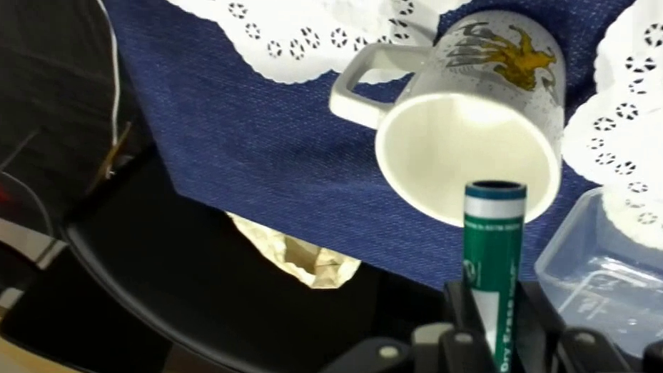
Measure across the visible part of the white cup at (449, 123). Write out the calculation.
Actual span ~ 10.1 cm
Endpoints: (443, 35), (457, 226)
Apparent span = sqrt((457 - 443)**2 + (226 - 35)**2) = 192 px
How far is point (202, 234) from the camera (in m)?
0.769
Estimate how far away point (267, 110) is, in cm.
41.0
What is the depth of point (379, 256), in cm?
53.9
